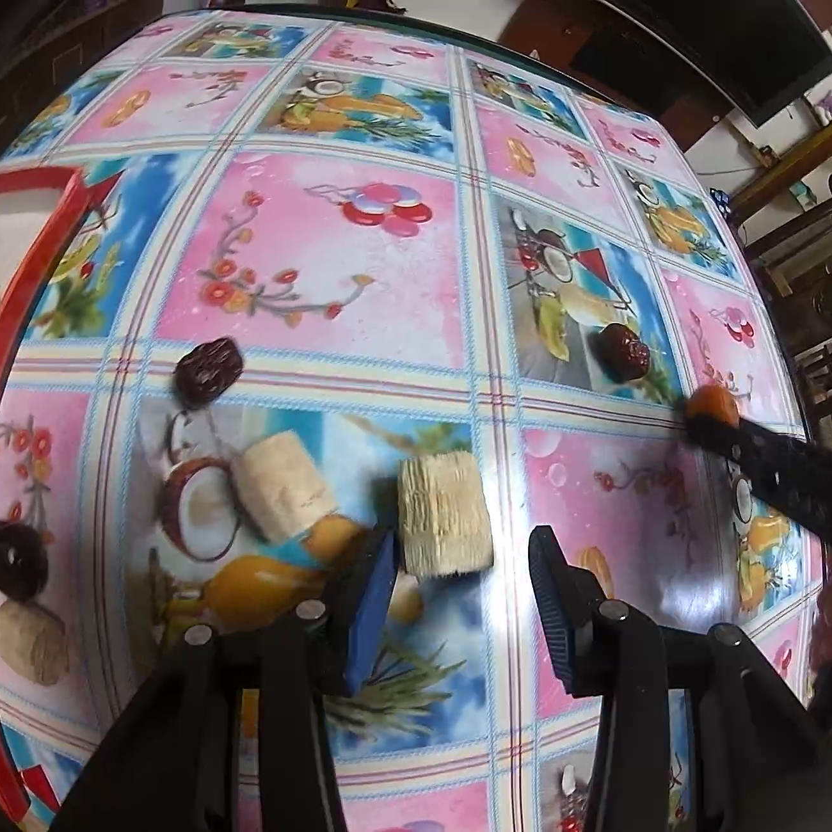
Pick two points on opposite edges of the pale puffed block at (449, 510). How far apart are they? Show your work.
Real size: about 2.4 cm
Endpoints: (397, 517), (486, 506)
Size in the image = sqrt((486 - 397)^2 + (517 - 506)^2) = 90 px
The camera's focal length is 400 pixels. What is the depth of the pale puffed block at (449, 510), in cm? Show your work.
Depth = focal length * real size / size in the image = 400 * 2.4 / 90 = 10.7 cm
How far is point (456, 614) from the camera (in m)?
0.126
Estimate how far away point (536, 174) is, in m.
0.228
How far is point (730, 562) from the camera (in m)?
0.194
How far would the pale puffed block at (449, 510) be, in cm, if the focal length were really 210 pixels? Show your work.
Depth = focal length * real size / size in the image = 210 * 2.4 / 90 = 5.6 cm
